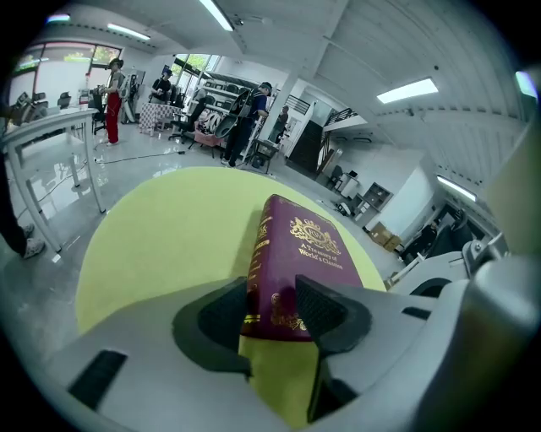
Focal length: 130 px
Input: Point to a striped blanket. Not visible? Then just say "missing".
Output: missing
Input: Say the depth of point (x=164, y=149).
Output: 1.73 metres
